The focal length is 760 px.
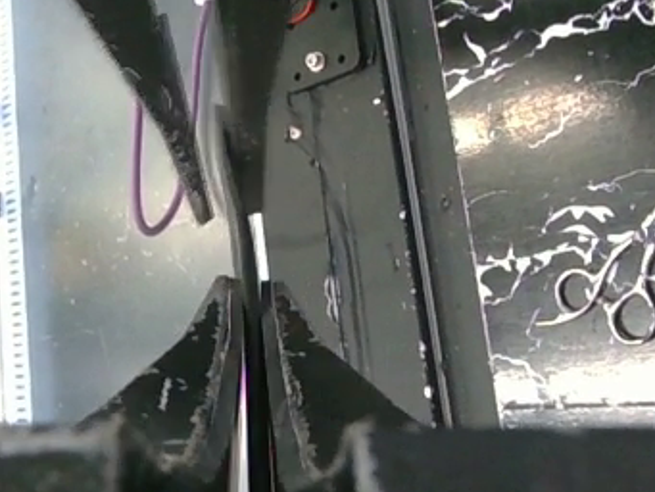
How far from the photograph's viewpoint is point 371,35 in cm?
51.3

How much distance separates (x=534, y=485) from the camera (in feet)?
0.110

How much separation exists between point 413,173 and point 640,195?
142mm

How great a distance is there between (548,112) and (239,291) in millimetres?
355

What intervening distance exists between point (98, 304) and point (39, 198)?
15.0 cm

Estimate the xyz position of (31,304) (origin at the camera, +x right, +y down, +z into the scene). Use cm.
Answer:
(-30.9, 6.1, 76.6)

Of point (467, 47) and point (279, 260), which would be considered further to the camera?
point (279, 260)

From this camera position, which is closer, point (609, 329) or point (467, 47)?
point (609, 329)

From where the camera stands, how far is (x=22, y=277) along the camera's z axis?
2.553 ft

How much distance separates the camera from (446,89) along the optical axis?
0.484m

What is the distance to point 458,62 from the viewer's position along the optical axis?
480 mm

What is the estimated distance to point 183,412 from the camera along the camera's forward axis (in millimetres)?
81

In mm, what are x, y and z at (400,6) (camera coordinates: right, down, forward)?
(49, -162, 505)

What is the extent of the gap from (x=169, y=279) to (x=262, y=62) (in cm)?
47.0

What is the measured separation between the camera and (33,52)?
30.72 inches

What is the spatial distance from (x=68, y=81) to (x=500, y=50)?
463 millimetres

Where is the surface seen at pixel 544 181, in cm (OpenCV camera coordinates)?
(12.5, -3.8, 44.6)

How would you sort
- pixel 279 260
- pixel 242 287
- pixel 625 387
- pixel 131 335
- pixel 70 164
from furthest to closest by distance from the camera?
1. pixel 70 164
2. pixel 131 335
3. pixel 279 260
4. pixel 625 387
5. pixel 242 287

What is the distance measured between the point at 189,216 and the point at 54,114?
237mm

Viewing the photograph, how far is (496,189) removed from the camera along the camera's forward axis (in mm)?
464

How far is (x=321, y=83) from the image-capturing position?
0.537m

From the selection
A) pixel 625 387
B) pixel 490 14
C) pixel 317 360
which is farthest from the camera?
pixel 490 14

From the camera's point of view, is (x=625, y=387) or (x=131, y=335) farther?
(x=131, y=335)
